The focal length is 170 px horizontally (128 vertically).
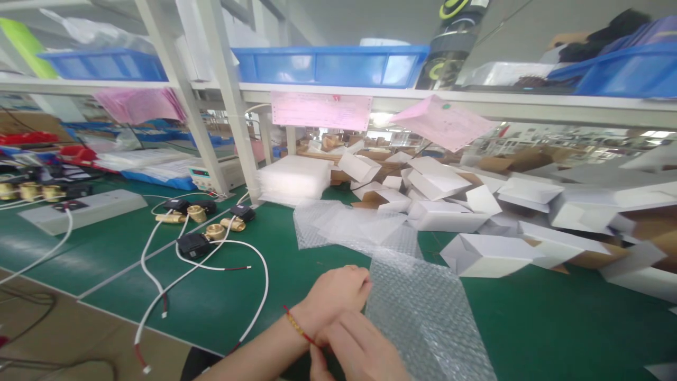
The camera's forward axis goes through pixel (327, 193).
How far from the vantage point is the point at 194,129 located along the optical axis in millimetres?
486

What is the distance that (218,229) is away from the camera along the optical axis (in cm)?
41.6

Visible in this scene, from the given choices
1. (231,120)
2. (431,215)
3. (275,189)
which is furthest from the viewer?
(275,189)

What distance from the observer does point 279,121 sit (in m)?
0.420

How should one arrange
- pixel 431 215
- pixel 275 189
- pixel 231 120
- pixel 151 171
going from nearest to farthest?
pixel 231 120 < pixel 431 215 < pixel 275 189 < pixel 151 171

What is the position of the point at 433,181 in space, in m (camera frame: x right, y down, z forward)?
(0.325, -0.047, 0.516)

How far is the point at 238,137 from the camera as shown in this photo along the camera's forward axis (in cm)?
46.5

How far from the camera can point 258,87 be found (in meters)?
0.406

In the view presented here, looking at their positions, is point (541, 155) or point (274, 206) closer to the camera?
point (274, 206)

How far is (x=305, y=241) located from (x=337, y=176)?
53.2 cm

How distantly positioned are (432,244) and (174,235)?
0.764 m

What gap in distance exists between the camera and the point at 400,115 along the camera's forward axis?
350 mm

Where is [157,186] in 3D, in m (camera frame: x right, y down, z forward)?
(-0.753, -0.039, 0.742)

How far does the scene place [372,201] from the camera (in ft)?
2.201

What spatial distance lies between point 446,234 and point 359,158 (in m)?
0.485

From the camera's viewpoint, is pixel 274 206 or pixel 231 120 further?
pixel 274 206

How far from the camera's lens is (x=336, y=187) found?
0.832 m

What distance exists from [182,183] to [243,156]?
1.282 ft

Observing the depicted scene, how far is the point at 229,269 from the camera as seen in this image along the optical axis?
367 millimetres

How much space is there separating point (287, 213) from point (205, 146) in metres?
0.383

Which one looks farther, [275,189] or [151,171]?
[151,171]

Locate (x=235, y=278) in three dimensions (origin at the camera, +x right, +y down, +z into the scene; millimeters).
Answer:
(-194, 236, 352)

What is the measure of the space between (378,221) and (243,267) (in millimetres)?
394
